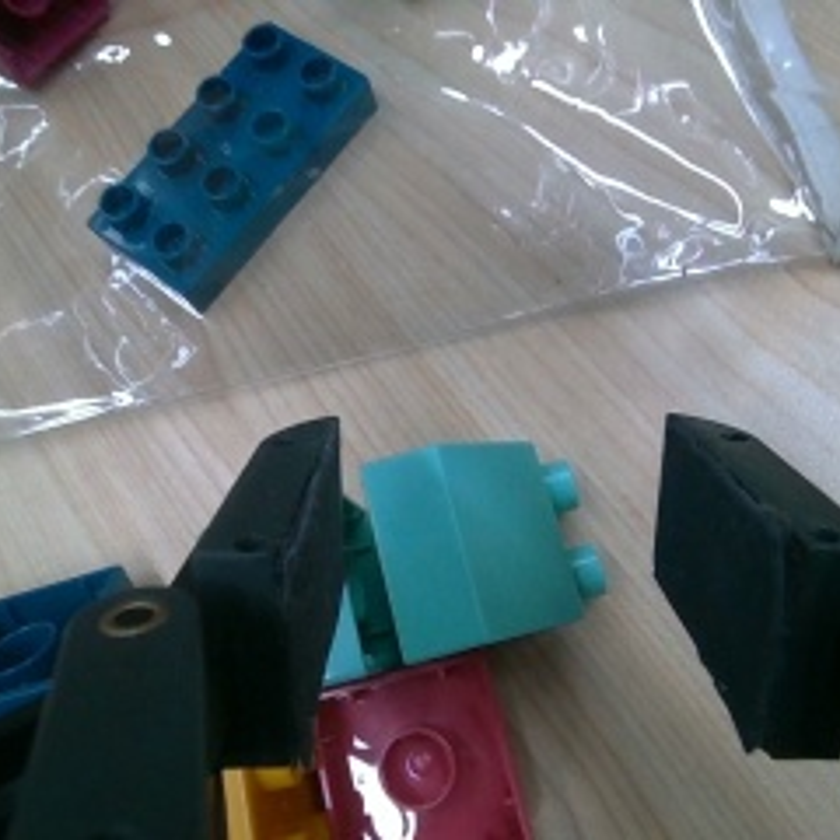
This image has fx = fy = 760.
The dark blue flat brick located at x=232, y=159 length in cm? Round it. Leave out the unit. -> 6
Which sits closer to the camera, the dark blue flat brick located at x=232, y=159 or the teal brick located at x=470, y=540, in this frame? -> teal brick
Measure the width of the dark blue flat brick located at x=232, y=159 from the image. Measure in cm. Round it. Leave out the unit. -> 3
